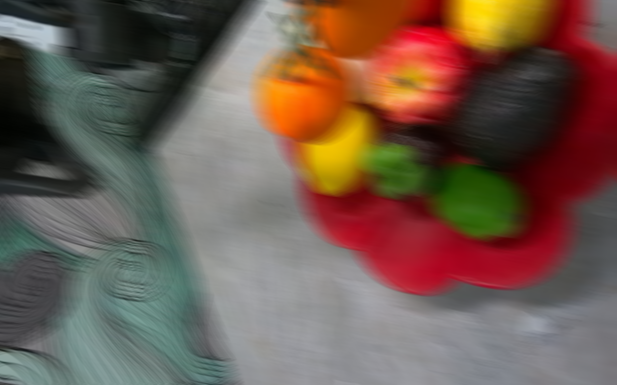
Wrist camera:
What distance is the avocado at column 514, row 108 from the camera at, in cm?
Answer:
17.9 centimeters.
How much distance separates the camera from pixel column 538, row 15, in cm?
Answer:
16.2 centimeters.
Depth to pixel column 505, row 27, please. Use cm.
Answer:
15.9 centimeters.
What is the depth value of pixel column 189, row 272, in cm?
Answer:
72.3 centimeters.
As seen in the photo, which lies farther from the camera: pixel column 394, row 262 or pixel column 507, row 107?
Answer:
Pixel column 394, row 262.
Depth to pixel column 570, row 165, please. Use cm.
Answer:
18.8 centimeters.
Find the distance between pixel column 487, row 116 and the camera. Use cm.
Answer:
19.1 centimeters.
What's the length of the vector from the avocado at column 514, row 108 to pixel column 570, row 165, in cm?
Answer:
5.0 centimeters.
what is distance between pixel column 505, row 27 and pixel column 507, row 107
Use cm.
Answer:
4.3 centimeters.
